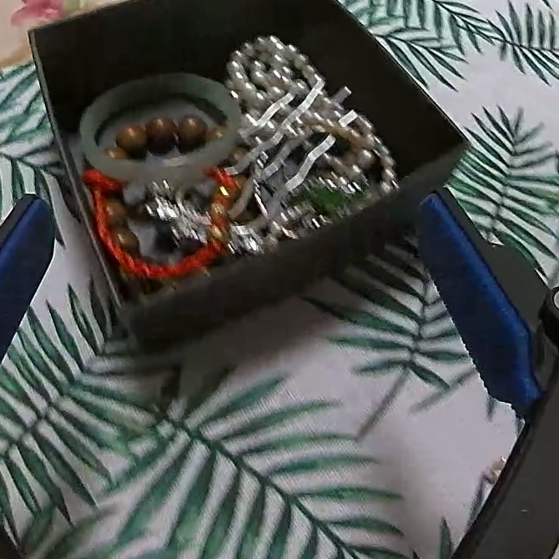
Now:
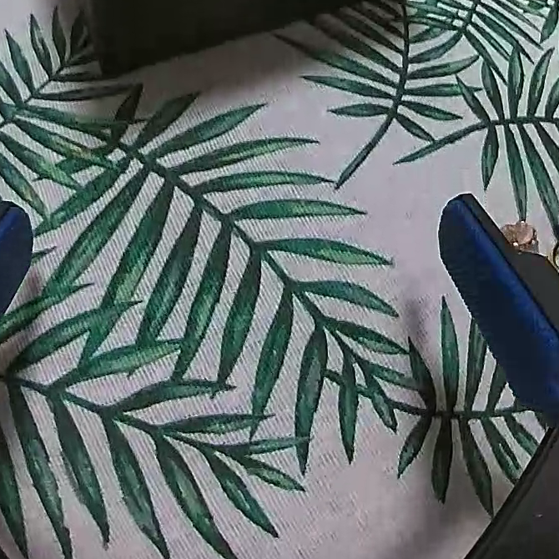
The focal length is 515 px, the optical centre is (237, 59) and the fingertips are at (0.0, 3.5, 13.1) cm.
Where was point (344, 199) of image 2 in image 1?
[362, 451]
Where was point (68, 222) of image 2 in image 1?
[132, 486]
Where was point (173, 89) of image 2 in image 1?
[210, 364]
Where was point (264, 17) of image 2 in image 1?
[290, 287]
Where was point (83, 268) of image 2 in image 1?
[147, 520]
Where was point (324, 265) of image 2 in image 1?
[345, 504]
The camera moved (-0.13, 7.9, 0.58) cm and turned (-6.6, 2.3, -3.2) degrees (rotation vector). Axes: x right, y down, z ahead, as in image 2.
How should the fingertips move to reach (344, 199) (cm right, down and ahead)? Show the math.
Same point in image 1: (362, 451)
Lens distortion: too large to triangulate
Depth ≈ 14.6 cm
Right of the camera ≈ 3.2 cm
Down from the camera ≈ 4.1 cm
Offset = (right, down, depth) - fingertips = (3.2, 4.1, 14.6) - (0.0, 3.5, 13.1) = (3.2, 0.6, 1.5) cm
Would the fingertips close on that exact spot? maybe
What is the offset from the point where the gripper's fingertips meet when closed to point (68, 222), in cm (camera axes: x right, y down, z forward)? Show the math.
Same point in image 1: (132, 486)
Lens distortion: too large to triangulate
Depth ≈ 13.2 cm
Right of the camera ≈ -4.7 cm
Down from the camera ≈ 4.5 cm
Offset = (right, down, depth) - fingertips = (-4.7, 4.5, 13.2) - (0.0, 3.5, 13.1) = (-4.7, 1.0, 0.1) cm
Would the fingertips close on that exact spot? maybe
